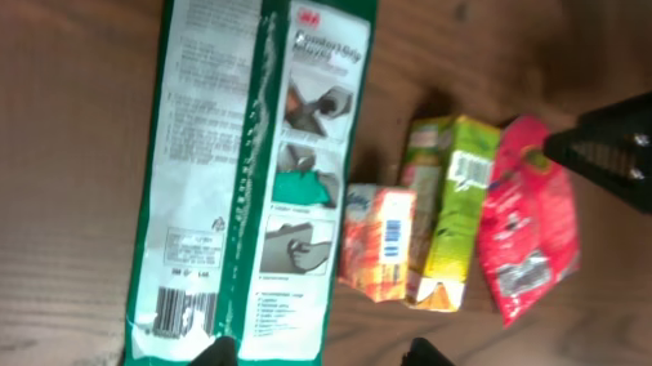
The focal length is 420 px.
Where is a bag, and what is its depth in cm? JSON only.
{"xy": [267, 39], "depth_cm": 26.5}
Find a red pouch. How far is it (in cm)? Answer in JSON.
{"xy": [527, 235], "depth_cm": 36.4}
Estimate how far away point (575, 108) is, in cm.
39.7
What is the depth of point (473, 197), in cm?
28.4
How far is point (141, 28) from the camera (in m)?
0.246
